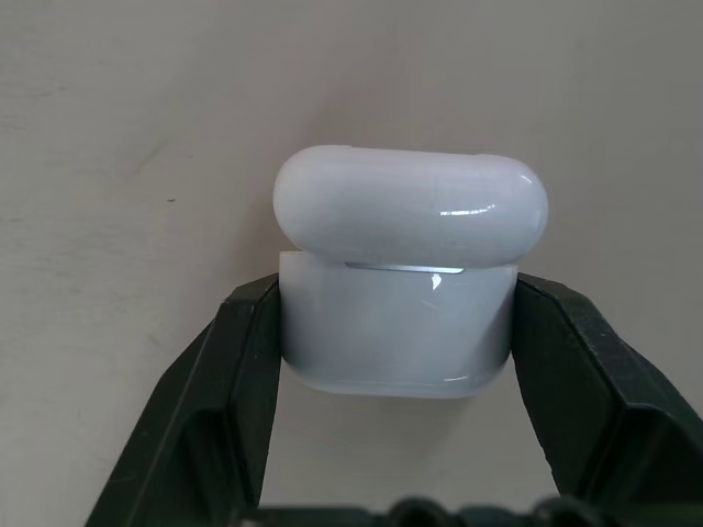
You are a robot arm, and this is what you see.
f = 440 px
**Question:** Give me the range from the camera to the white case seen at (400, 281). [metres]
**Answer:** 0.081 metres

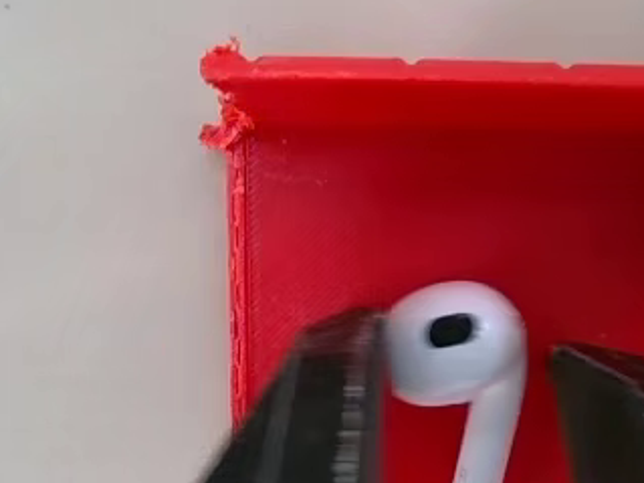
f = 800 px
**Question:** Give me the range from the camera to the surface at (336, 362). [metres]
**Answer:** 0.081 metres

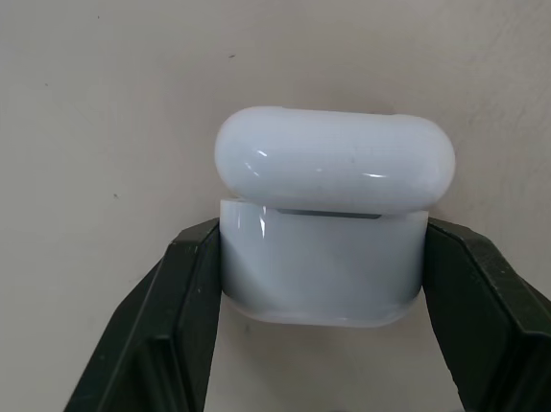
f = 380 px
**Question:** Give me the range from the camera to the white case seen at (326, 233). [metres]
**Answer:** 0.081 metres

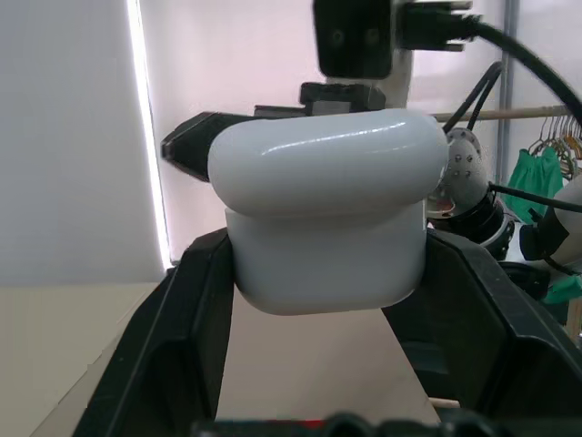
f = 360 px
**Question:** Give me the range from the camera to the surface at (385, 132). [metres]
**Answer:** 0.075 metres

